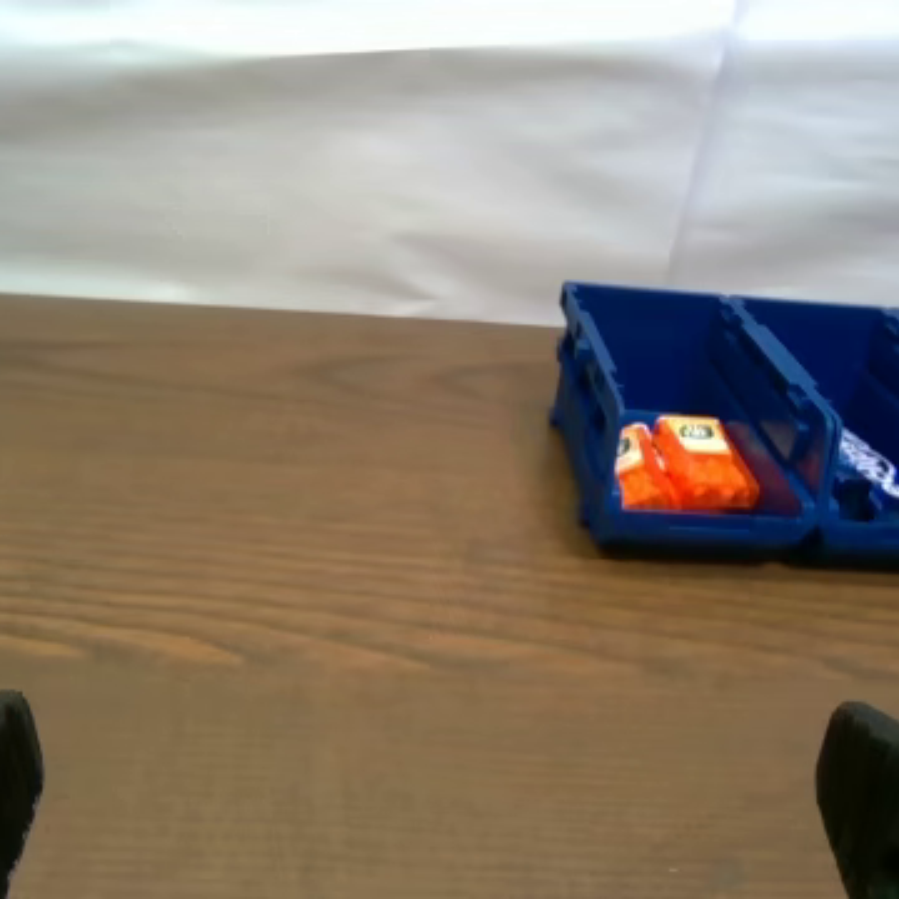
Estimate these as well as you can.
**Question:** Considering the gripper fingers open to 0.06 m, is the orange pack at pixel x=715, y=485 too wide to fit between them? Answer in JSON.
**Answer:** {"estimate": false}

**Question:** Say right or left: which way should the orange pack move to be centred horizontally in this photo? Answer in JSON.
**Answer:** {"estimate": "left"}

